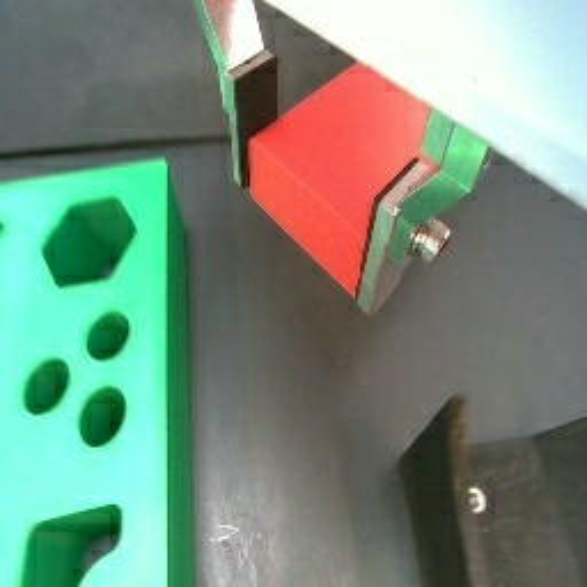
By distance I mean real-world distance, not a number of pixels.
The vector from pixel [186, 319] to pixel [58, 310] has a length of seven centimetres.
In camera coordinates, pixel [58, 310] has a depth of nineteen centimetres.
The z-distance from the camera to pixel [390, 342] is twenty-four centimetres.
